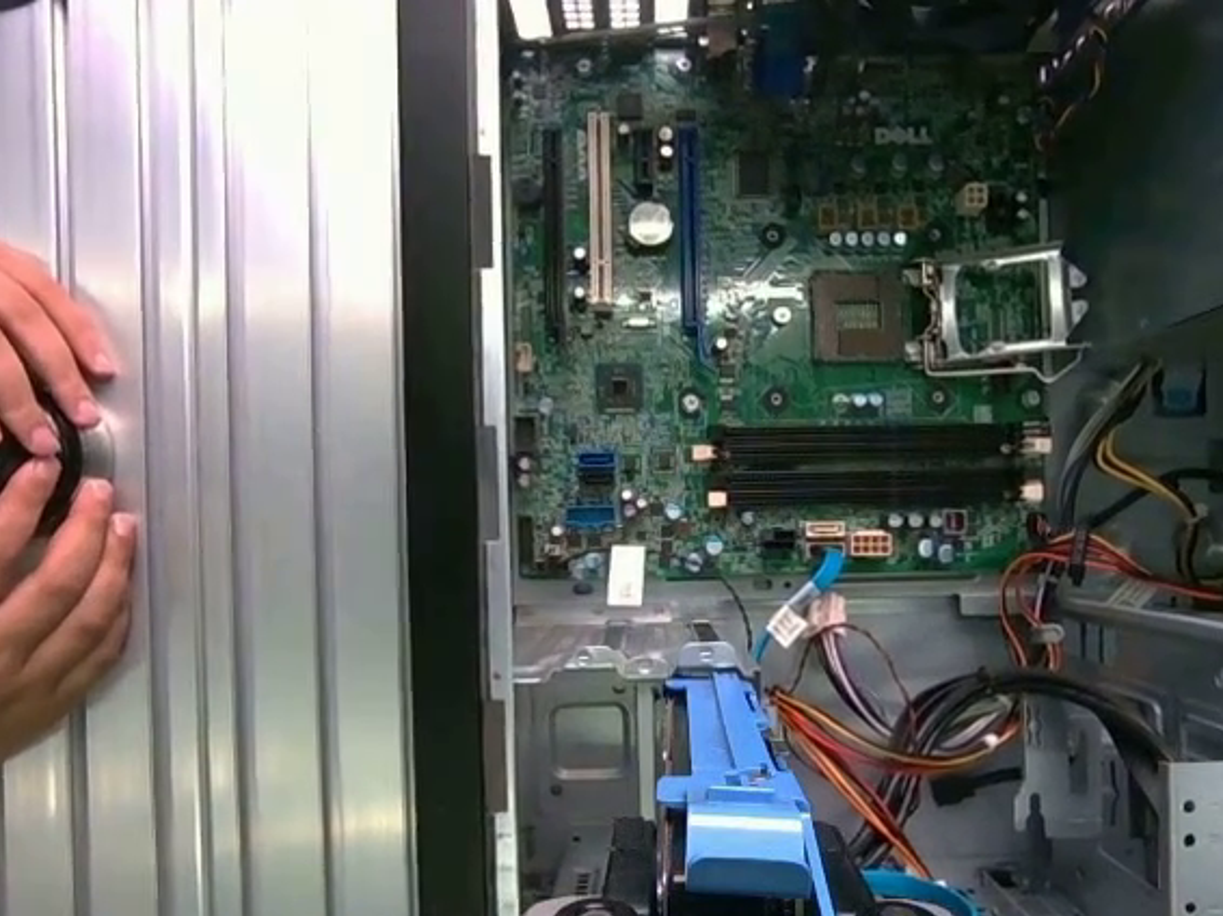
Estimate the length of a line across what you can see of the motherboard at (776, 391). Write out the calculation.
Physical size ≈ 22.2 cm
Edges: (773, 90), (778, 572)
Size in pixels = √((778 − 773)² + (572 − 90)²) = 482 px
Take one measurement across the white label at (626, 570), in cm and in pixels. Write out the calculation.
Physical size ≈ 2.4 cm
Edges: (626, 545), (626, 605)
Size in pixels = 605 − 545 = 60 px
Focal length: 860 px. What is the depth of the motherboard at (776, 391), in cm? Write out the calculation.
Distance from the camera = focal length × physical size / size in pixels = 860 × 22.2 / 482 = 39.6 cm
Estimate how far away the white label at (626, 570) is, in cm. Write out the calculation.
Distance from the camera = focal length × physical size / size in pixels = 860 × 2.4 / 60 = 34.4 cm
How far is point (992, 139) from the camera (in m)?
0.39
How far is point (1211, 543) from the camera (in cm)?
40.0
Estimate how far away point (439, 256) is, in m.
0.23
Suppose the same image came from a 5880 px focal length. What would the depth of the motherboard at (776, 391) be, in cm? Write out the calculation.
Distance from the camera = focal length × physical size / size in pixels = 5880 × 22.2 / 482 = 270.8 cm
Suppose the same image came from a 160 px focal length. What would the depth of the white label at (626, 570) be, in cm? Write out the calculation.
Distance from the camera = focal length × physical size / size in pixels = 160 × 2.4 / 60 = 6.4 cm
